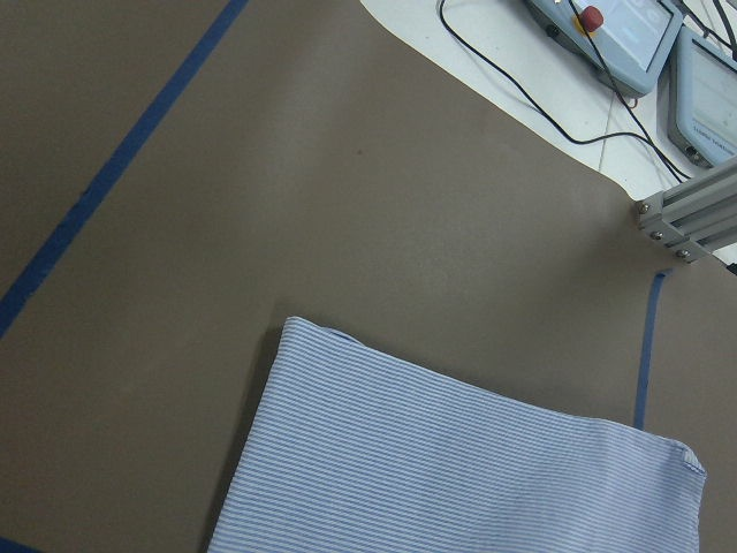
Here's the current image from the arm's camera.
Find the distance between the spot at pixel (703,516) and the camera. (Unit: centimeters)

39.8 cm.

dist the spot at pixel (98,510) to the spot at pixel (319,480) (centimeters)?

10.6 cm.

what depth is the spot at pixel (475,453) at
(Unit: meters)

0.332 m.

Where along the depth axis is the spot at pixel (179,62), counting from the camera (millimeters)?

331 mm.

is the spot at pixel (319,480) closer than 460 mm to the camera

Yes.

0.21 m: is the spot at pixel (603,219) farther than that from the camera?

Yes.

